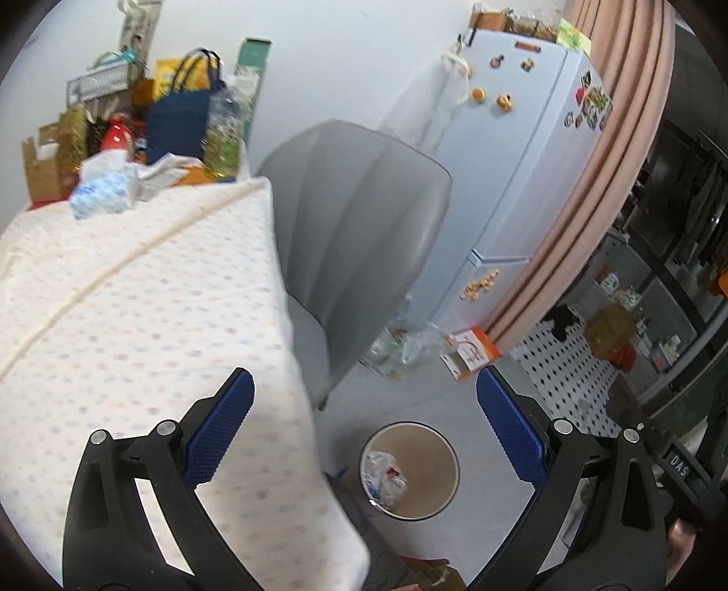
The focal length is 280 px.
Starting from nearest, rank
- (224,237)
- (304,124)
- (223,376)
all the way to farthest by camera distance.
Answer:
1. (223,376)
2. (224,237)
3. (304,124)

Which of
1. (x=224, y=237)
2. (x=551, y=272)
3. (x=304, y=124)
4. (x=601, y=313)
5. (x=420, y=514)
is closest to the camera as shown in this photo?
(x=224, y=237)

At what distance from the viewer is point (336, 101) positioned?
2.847ft

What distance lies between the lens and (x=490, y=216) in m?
0.881

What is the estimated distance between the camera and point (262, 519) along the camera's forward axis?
0.160 m

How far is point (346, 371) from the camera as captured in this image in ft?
2.006

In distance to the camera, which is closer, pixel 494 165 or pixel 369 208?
pixel 369 208

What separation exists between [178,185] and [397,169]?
1.544ft

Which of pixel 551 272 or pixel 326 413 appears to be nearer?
pixel 326 413

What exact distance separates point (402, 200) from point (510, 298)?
105.8cm

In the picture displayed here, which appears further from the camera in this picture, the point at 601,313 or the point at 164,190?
the point at 601,313

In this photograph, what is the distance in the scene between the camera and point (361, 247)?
0.585m

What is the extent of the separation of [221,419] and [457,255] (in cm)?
105.9

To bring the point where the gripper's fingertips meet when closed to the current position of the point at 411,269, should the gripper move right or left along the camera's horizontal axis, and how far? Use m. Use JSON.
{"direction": "right", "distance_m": 0.080}

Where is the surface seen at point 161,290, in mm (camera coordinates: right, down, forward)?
(-254, -1, 285)

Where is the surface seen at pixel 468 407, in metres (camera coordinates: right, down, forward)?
(0.491, 0.542, 1.166)

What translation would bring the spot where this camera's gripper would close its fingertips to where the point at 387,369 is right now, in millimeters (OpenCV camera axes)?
(102, 294, 1021)

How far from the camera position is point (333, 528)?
0.175 meters

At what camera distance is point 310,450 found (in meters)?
0.228

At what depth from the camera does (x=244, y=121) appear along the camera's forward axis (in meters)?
0.486

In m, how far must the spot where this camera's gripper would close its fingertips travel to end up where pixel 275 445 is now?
0.154

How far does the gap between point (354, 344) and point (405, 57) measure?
1.065 m

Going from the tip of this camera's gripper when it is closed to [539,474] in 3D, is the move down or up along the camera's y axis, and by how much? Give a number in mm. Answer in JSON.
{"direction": "down", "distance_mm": 18}

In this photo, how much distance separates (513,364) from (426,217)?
4.479 feet

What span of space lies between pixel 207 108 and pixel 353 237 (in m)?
0.468

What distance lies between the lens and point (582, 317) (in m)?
2.208

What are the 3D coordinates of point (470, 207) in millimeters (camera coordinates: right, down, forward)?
(393, -308, 948)
